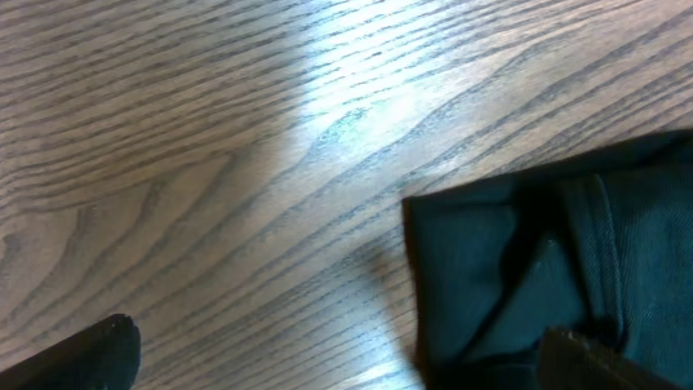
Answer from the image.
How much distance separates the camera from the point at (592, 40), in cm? 17.7 cm
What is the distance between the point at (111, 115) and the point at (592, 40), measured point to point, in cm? 19.8 cm
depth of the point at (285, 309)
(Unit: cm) 18.7 cm
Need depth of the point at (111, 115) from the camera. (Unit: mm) 158 mm
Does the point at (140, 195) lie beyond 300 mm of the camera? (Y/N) N
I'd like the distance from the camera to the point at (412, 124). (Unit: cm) 17.5 cm
